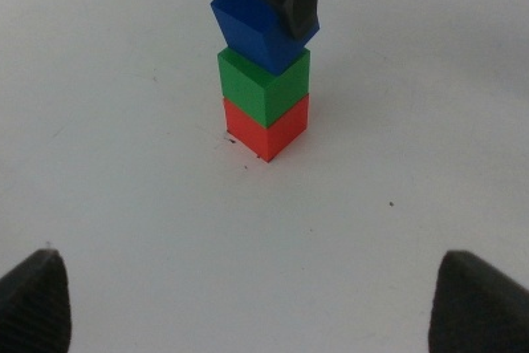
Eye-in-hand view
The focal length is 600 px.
<question>Please find the distance between the blue cube @ (264, 25) and the gripper's fingertips. A rough figure will do.</question>
<answer>~28 cm</answer>
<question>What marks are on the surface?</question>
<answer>It has a few small dark specks.</answer>
<question>fingertips to the green cube @ (264, 84), forward component along the gripper's axis only? A rough figure will do.</question>
<answer>~31 cm</answer>
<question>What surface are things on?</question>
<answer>A plain whitish surface</answer>
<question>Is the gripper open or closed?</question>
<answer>Open</answer>
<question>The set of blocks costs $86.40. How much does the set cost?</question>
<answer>The set costs $86.40.</answer>
